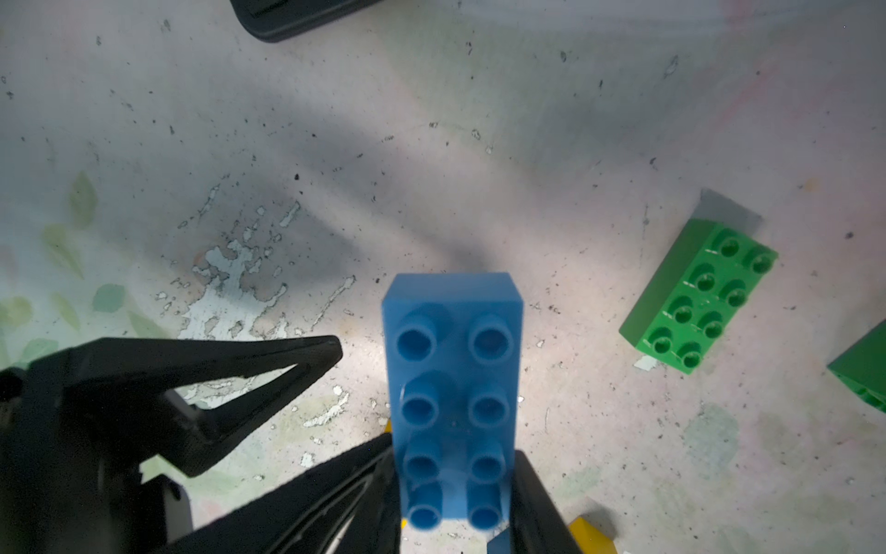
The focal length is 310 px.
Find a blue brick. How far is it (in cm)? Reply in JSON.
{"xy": [452, 364], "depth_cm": 7.8}
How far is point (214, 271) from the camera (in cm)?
18.0
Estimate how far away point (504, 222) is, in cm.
16.1
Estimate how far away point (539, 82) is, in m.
0.143
